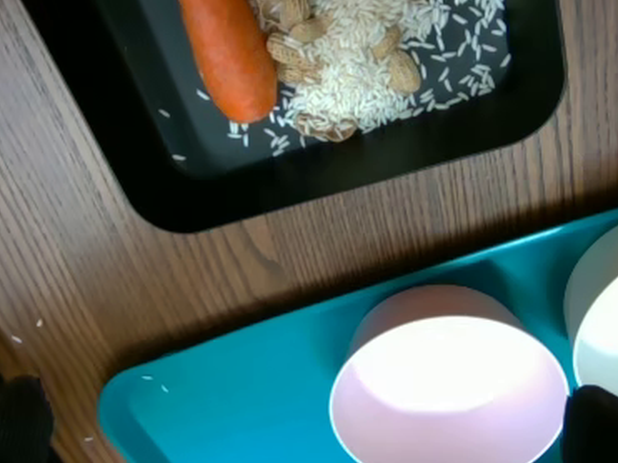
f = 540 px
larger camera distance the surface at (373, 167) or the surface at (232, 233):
the surface at (232, 233)
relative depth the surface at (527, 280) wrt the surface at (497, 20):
0.065 m
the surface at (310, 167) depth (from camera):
0.254 m
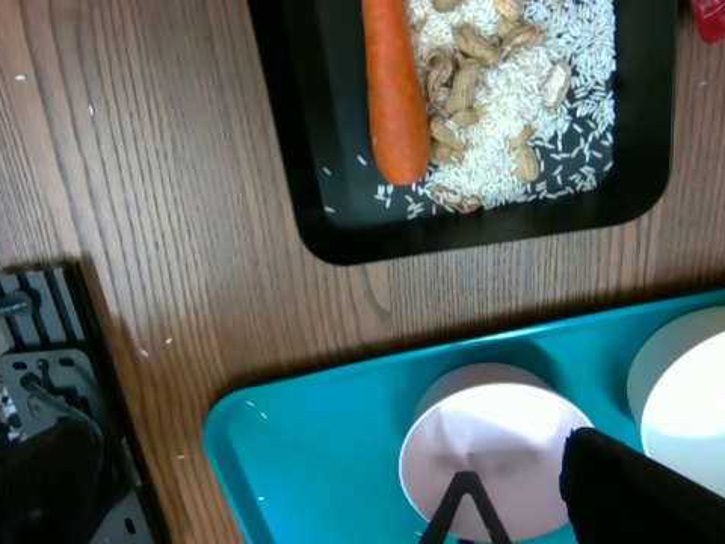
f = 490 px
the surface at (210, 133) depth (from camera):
0.286 m
